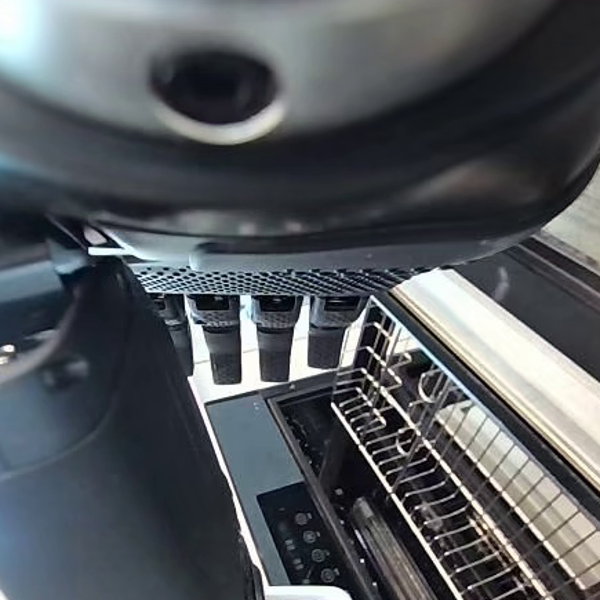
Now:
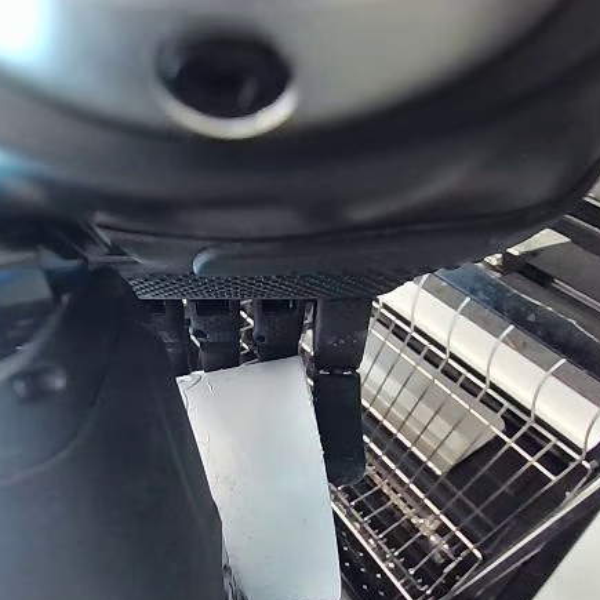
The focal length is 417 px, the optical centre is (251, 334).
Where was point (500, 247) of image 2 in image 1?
on the gripper
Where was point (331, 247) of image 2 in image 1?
on the gripper
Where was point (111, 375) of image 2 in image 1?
on the gripper
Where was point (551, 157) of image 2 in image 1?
on the gripper
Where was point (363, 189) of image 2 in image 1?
on the gripper
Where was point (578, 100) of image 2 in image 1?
on the gripper
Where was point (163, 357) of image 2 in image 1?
on the gripper
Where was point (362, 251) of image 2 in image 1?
on the gripper
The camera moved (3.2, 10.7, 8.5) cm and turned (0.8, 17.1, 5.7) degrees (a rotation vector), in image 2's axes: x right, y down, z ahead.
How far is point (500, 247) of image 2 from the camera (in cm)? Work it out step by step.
Same point in image 1: it moves with the camera, so can't triangulate
Estimated depth ≈ 6.5 cm
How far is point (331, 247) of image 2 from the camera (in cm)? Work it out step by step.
Same point in image 1: it moves with the camera, so can't triangulate
Estimated depth ≈ 6.1 cm
